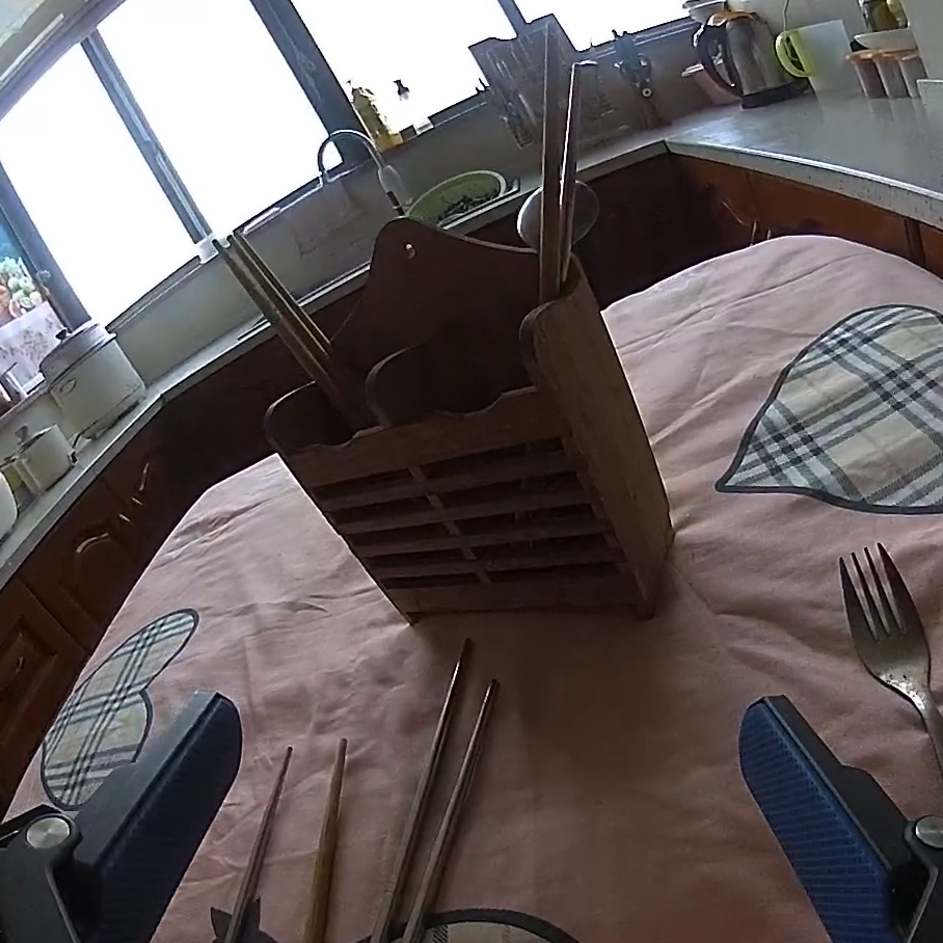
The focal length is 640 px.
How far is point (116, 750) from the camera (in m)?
0.338
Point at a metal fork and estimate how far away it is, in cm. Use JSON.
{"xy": [885, 622], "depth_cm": 18.7}
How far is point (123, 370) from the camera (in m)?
1.543
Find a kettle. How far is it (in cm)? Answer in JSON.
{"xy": [734, 46], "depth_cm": 99.0}
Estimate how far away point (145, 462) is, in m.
1.353
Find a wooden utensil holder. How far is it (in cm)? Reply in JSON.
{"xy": [504, 486], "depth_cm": 23.8}
